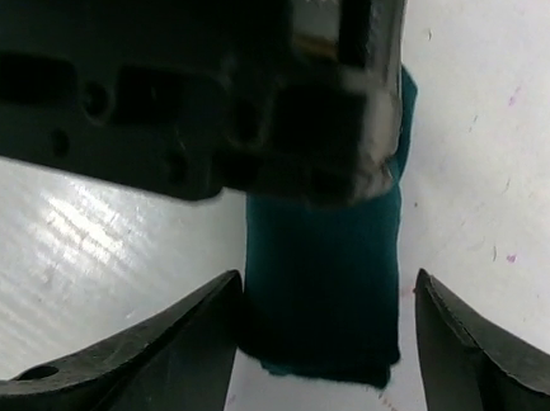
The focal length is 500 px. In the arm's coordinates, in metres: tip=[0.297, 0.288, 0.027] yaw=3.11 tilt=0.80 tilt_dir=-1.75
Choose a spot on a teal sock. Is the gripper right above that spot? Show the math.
Teal sock: at (321, 284)
Spot straight below the gripper: (326, 286)
Gap right in the image ≈ -0.003 m
Gap up in the image ≈ 0.006 m
Image right, in the arm's axes = (cos(yaw), sin(yaw)) = (cos(3.11), sin(3.11)) = (-1.000, 0.032)
Image up, in the arm's axes = (-sin(yaw), cos(yaw)) = (-0.032, -1.000)
Move = gap right · image right + gap up · image up = -0.003 · (-1.000, 0.032) + 0.006 · (-0.032, -1.000) = (0.003, -0.006) m
Target = tip + move = (0.297, 0.288) + (0.003, -0.006) = (0.300, 0.282) m
Length of the move = √(0.003² + (-0.006)²) = 0.007 m
Lined up (within 0.02 m)? 0.007 < 0.02, so yes
